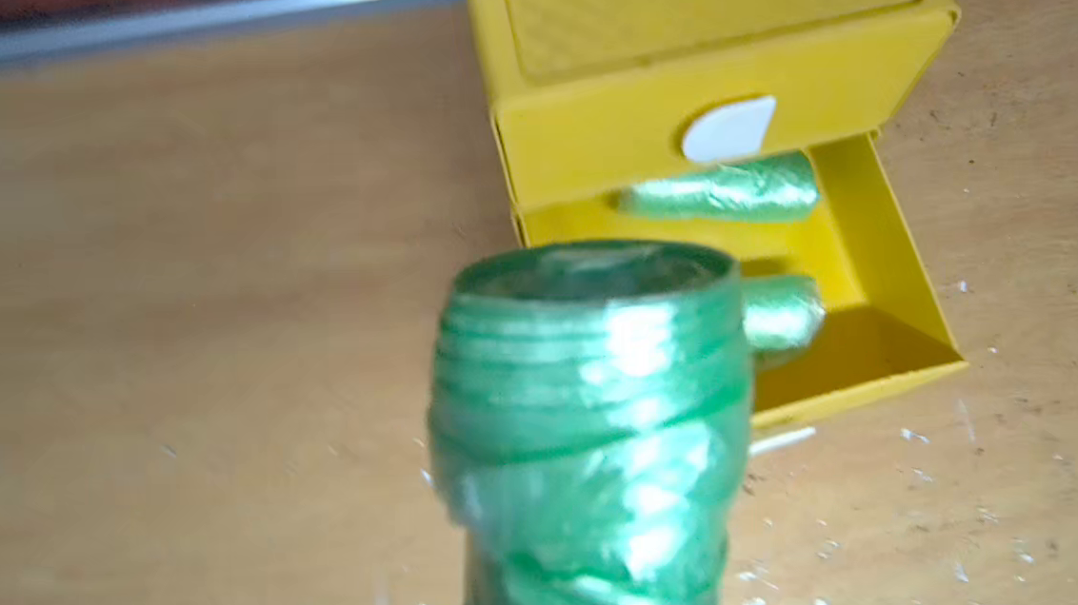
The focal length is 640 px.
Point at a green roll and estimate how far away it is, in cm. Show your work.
Position in the image: (588, 420)
Opposite edges: (468, 548), (725, 548)
Size in the image = 725 - 468 = 257 px
True size ≈ 2.9 cm
Distance from the camera = focal length × true size / size in the image = 640 × 2.9 / 257 = 7.2 cm
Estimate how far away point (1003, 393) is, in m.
0.42
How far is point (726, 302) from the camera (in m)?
0.07
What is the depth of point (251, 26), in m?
0.50
